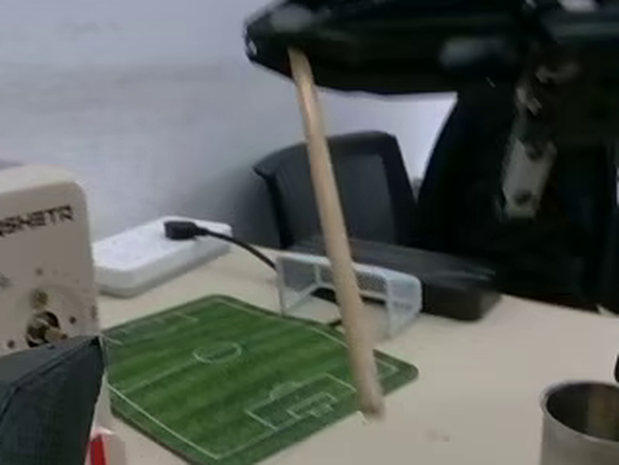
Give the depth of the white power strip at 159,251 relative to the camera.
about 77.3cm
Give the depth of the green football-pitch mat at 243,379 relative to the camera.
about 52.8cm
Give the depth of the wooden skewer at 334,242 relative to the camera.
about 20.1cm
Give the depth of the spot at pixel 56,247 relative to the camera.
about 27.1cm
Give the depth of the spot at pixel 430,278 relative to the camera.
about 69.5cm
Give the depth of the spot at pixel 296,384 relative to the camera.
about 52.6cm
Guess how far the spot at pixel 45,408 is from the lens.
about 7.8cm
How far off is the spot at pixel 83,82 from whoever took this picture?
about 82.4cm
